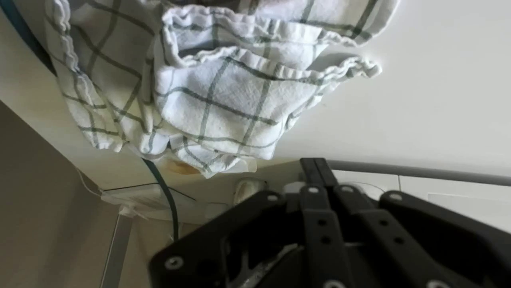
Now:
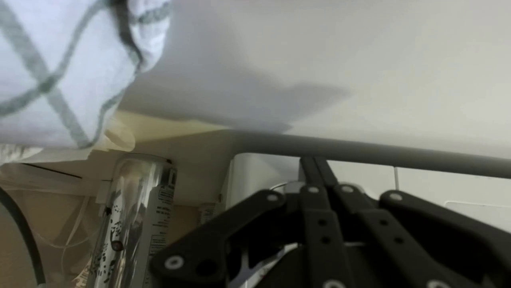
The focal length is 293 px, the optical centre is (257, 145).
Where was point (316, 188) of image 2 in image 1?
on the gripper
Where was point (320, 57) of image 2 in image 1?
[349, 124]
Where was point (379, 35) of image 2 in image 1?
[369, 117]
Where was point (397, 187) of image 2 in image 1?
[400, 189]
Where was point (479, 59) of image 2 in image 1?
[410, 122]
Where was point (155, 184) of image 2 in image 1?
hidden
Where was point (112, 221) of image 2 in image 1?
hidden
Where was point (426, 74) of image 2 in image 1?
[393, 128]
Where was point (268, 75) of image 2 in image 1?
[328, 132]
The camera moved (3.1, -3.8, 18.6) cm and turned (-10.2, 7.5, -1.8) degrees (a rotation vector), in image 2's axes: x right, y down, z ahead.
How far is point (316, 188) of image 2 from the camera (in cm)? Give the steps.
Match in image 1: it moves with the camera, so can't triangulate
Depth by eye ≈ 12.8 cm
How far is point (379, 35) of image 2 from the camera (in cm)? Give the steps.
Match in image 1: (369, 117)
Lens distortion: small
Corrected for the turn = (369, 117) rotated by (10.2, -7.5, 1.8) degrees = (331, 68)
Shift in x = 331 - 379 = -48 px
Pixels from centre = 331 - 257 = 74 px
Depth = (focal length · move right - pixels from centre · move ahead) / shift = (293 · 3.1 - 74 · 18.6) / (-48) = (908.3 - 1376.4) / (-48) = -468.1 / (-48) = 9.8 cm
